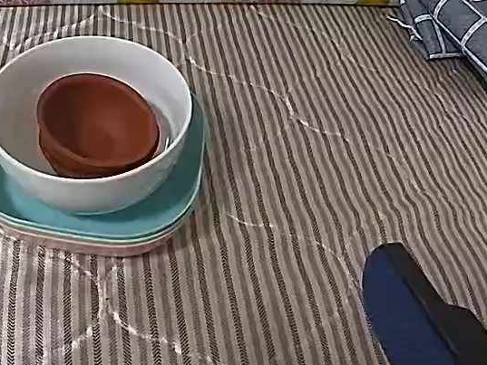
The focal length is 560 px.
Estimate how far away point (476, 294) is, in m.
0.312
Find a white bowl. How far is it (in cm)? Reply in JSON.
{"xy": [9, 106], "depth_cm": 31.9}
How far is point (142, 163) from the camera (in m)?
0.306
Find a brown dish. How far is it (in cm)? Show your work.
Location: (94, 122)
Opposite edges: (39, 130), (156, 119)
Span in pixels = sqrt((156 - 39)^2 + (130 - 119)^2) = 118 px
Real span: about 6.9 cm
Depth = focal length * real span / span in pixels = 560 * 6.9 / 118 = 32.7 cm
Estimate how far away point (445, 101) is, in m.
0.462
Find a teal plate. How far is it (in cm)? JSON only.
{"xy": [150, 216], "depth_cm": 31.3}
